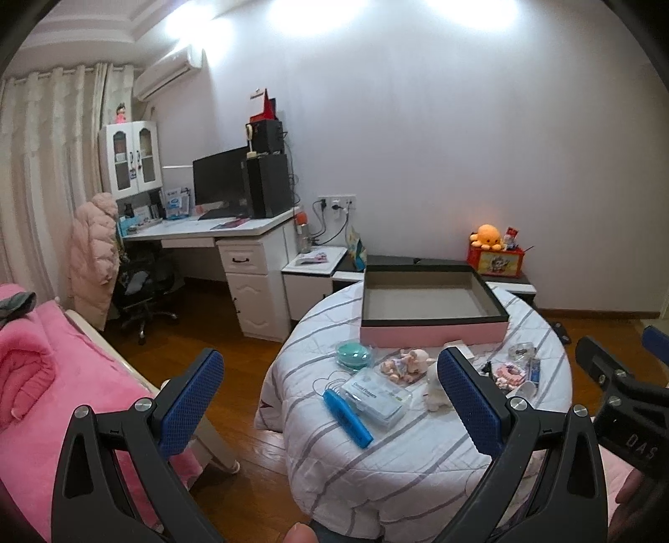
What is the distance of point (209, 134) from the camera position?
166.1 cm

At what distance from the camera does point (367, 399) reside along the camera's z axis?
304mm

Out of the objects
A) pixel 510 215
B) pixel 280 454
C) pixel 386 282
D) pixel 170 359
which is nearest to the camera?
pixel 386 282

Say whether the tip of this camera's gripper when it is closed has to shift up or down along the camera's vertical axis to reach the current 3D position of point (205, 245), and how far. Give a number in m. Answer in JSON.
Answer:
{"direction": "up", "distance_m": 0.207}

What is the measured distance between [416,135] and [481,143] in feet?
1.330

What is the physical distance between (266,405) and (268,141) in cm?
133.4

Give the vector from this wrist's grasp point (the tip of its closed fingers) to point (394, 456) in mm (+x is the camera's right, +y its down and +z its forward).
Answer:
(81, 185, 117)

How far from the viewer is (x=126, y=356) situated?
1.380 metres

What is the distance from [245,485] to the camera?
72.3 cm

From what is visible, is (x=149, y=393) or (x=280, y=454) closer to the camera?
(x=149, y=393)

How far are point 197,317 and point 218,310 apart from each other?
0.186 meters

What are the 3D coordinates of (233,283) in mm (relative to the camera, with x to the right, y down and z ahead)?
(-554, 49, 1441)

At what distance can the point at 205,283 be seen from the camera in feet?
7.679

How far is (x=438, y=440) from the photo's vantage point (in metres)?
0.256

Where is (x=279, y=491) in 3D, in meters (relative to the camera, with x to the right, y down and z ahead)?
(-0.187, 0.826, 0.709)

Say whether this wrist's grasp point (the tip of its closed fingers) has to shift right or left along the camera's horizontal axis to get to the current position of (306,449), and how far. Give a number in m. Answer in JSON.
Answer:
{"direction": "left", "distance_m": 0.030}

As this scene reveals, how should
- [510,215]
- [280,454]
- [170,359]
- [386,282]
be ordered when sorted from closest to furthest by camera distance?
[386,282] < [280,454] < [510,215] < [170,359]

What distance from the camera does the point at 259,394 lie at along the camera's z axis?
117.9 centimetres

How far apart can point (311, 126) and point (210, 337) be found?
1550 mm

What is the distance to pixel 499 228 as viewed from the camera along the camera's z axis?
1346 mm

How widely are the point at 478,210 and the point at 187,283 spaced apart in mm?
2673

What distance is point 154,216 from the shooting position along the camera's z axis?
2063mm

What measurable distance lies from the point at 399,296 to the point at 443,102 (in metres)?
1.300

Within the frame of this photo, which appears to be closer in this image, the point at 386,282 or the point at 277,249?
the point at 386,282

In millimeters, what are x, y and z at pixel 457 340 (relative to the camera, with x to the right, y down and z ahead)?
(227, 116, 404)

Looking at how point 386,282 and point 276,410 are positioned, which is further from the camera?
point 386,282

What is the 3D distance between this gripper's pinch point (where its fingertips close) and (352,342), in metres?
0.310
